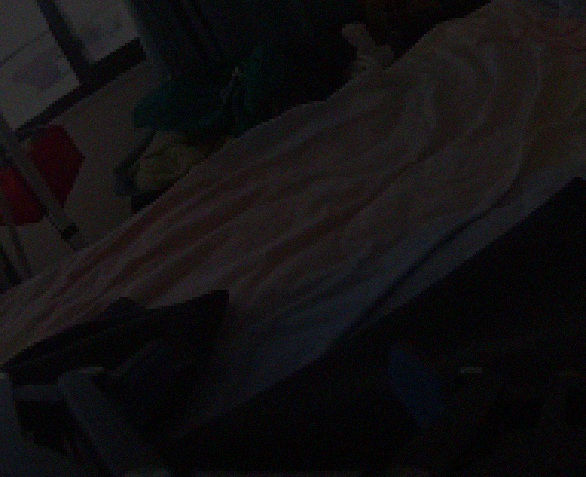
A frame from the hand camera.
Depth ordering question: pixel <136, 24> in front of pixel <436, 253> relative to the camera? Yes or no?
No.

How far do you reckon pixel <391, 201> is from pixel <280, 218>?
12.4 centimeters.

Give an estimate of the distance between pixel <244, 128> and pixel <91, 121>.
71.6 centimeters.

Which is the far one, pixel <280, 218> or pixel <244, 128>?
Pixel <244, 128>.

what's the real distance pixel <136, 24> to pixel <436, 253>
156.5 centimeters.

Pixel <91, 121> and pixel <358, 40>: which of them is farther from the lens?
Pixel <91, 121>.

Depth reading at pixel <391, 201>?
41.5 centimeters.

